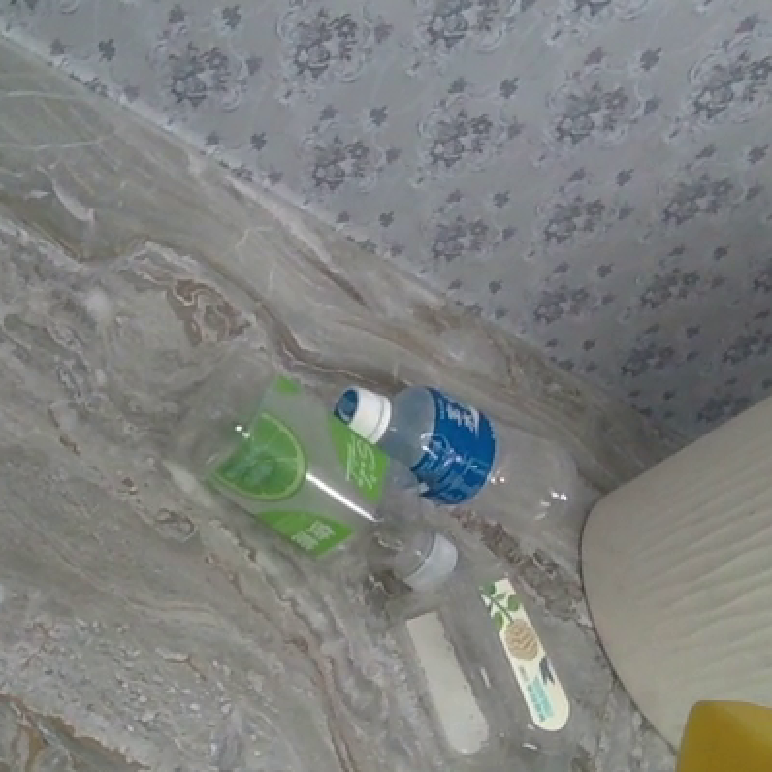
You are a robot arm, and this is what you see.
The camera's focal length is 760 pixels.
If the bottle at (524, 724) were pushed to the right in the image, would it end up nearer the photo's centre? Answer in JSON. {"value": "no"}
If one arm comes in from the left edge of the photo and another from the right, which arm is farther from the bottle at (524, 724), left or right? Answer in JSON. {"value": "left"}
